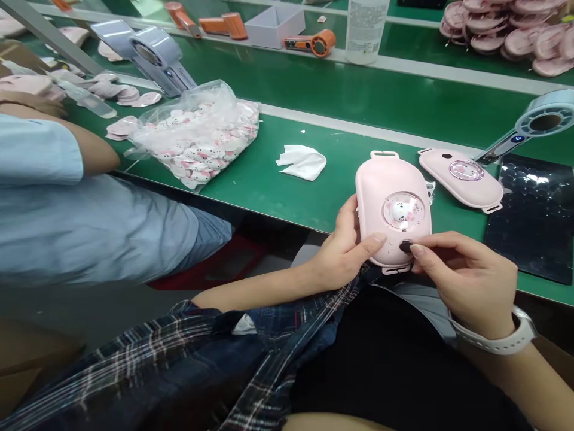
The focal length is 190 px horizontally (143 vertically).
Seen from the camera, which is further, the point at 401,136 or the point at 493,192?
the point at 401,136

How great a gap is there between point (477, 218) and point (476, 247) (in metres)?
0.20

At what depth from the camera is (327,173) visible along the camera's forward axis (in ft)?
1.17

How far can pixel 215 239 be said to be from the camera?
560mm

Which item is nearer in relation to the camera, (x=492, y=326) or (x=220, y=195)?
(x=492, y=326)

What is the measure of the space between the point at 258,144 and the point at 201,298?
0.39m

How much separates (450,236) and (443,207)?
18.0 centimetres

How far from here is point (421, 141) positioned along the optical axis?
34.2 centimetres

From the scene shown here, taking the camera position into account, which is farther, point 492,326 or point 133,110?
point 133,110

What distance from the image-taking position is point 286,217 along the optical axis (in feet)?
1.12

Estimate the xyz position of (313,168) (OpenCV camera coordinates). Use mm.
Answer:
(53, -119, 358)

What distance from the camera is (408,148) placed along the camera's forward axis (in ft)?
1.12

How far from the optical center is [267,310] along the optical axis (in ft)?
0.69

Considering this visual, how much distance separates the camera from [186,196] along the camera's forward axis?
613mm

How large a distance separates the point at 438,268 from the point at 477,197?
0.23 meters

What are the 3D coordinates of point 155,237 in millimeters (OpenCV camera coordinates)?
(-273, 63, 482)

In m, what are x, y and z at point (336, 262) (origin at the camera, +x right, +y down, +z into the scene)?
(0.050, 0.062, 0.178)

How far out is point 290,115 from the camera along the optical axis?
455mm

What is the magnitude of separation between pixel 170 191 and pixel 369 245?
0.59 m

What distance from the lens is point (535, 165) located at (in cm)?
26.1

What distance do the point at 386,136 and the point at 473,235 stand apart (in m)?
0.31

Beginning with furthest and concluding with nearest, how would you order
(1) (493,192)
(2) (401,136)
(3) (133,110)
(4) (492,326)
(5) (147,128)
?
(3) (133,110), (5) (147,128), (2) (401,136), (1) (493,192), (4) (492,326)

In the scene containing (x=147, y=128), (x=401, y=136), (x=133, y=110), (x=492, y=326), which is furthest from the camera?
(x=133, y=110)
